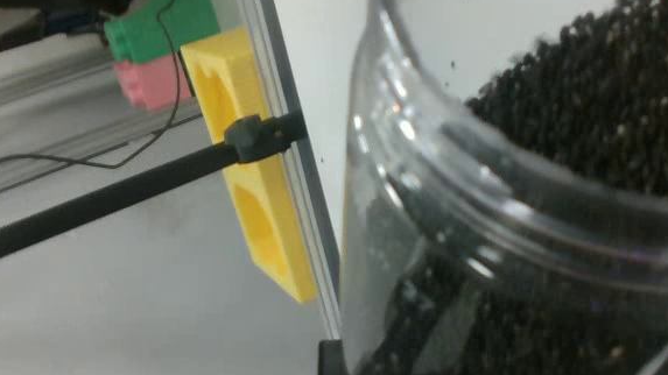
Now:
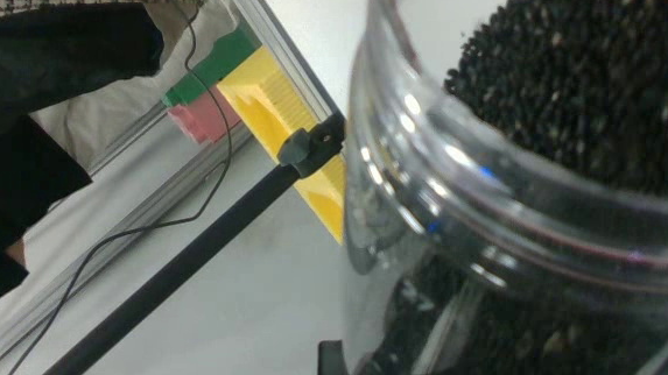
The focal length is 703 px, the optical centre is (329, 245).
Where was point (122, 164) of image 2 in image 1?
[49, 99]
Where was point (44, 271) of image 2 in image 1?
out of view
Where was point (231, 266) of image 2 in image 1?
[128, 234]
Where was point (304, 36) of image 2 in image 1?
[293, 23]
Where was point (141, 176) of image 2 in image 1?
[64, 117]
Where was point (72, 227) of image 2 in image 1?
out of view
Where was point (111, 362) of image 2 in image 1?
out of view
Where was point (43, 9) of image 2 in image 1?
out of view
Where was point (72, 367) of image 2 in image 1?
out of view
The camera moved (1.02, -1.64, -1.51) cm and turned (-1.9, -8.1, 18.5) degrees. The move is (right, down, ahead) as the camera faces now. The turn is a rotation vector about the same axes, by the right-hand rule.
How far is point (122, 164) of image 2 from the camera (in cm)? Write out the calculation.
Match in image 1: (49, 99)
Lens distortion: small
With the camera's turn undone = (49, 99) rotated by (1.9, 8.1, -18.5) degrees = (123, 160)
Disparity in y = 160 - 164 = -4 px, too small to triangulate
Depth ~ 241.1 cm
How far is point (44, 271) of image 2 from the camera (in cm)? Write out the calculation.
Match in image 1: out of view, so can't triangulate
Depth ~ 202.0 cm
